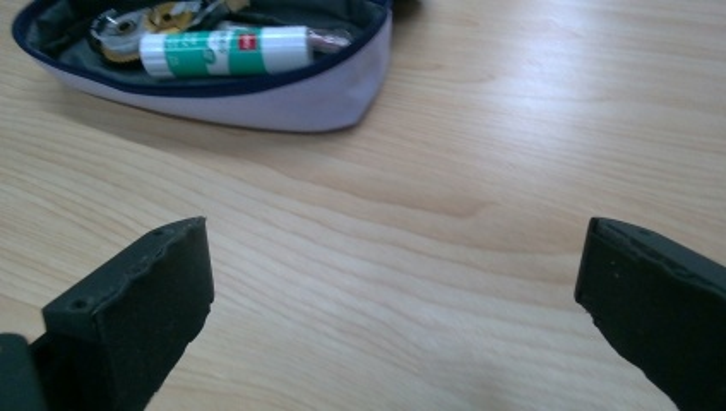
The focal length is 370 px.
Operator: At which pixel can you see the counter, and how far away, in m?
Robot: (512, 129), 0.20 m
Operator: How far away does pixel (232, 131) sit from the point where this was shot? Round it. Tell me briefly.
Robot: Around 0.21 m.
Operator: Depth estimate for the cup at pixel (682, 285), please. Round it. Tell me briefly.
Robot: The camera can't see the cup from here.
